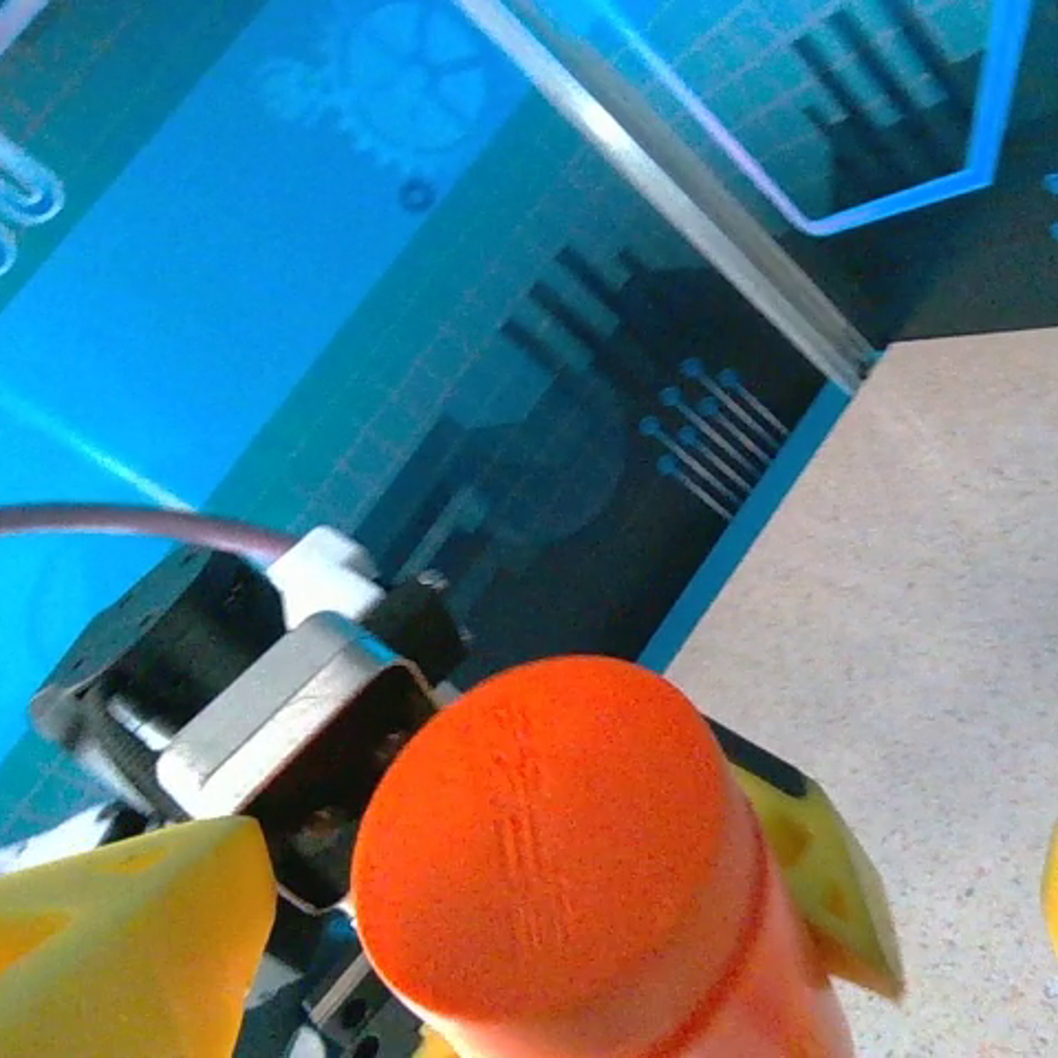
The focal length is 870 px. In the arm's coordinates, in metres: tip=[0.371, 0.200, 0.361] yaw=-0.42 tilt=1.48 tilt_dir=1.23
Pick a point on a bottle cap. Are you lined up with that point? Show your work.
Bottle cap: at (552, 814)
Spot straight below the gripper: (680, 874)
Offset right in the picture ≈ -0.012 m
Offset up in the picture ≈ 0.010 m
Picture right, in the arm's axes = (cos(yaw), sin(yaw)) = (cos(-0.42), sin(-0.42)) = (0.913, -0.408)
Picture up, in the arm's axes = (-sin(yaw), cos(yaw)) = (0.408, 0.913)
Move = offset right × picture right + offset up × picture up = -0.012 × (0.913, -0.408) + 0.010 × (0.408, 0.913) = (-0.007, 0.014) m
New position = tip + move = (0.371, 0.200) + (-0.007, 0.014) = (0.364, 0.214) m
Distance to move = √((-0.007)² + 0.014²) = 0.016 m
Lined up (within 0.02 m)? 0.016 < 0.02, so yes
